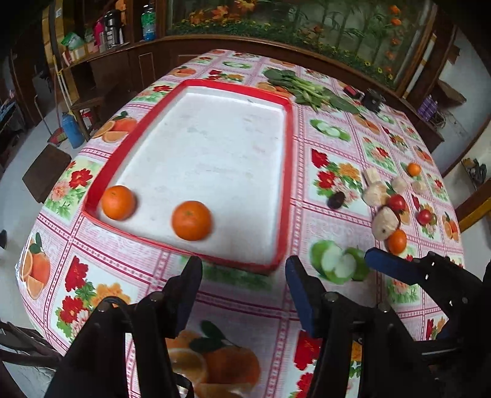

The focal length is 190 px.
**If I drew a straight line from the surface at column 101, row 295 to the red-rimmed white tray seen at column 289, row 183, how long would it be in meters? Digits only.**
0.222

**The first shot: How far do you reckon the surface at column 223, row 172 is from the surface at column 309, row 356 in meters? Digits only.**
0.216

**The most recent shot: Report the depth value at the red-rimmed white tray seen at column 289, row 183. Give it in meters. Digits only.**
0.192

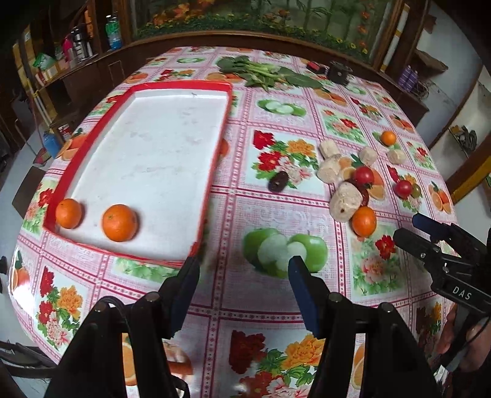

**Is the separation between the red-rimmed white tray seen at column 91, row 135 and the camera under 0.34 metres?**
yes

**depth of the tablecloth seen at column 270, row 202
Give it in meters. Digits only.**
0.199

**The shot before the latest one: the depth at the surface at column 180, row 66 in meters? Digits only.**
0.377

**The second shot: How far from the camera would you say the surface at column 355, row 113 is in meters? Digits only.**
0.324

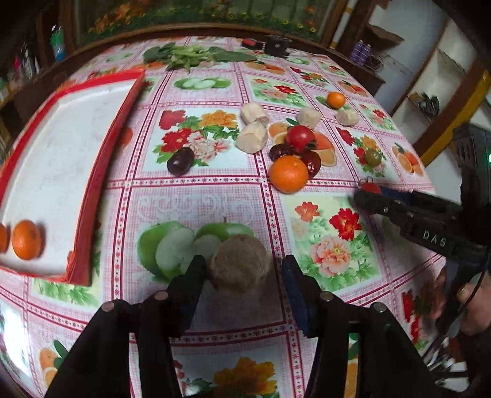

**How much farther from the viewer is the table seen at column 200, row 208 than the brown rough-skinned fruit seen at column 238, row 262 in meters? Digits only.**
0.040

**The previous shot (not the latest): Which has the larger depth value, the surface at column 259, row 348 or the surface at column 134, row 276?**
surface at column 134, row 276

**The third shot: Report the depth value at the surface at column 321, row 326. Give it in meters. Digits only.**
0.064

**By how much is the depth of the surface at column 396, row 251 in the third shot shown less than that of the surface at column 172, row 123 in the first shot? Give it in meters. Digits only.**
0.092

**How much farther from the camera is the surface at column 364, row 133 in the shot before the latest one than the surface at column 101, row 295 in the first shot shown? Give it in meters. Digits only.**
0.162

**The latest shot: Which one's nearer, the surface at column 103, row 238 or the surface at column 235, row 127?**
surface at column 103, row 238

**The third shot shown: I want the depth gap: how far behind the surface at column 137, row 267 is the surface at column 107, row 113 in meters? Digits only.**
0.062

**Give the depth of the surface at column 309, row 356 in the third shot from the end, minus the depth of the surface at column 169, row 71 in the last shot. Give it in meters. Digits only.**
-0.121

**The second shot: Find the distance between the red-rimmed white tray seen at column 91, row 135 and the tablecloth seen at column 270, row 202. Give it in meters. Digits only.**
0.276

